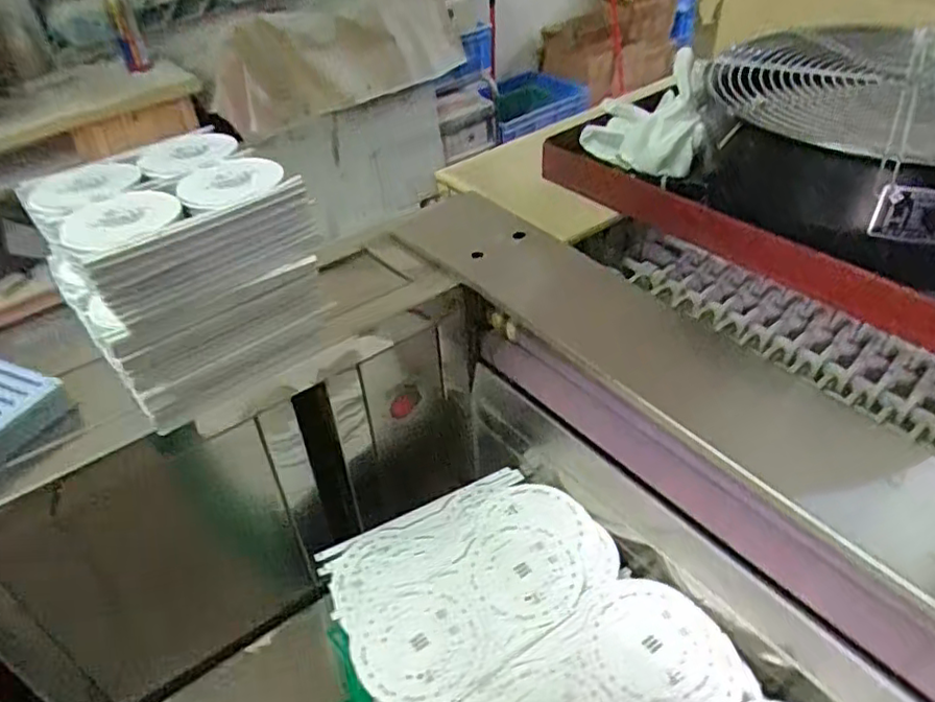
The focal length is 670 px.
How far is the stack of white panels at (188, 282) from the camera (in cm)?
46.8
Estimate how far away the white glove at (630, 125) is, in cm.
65.5
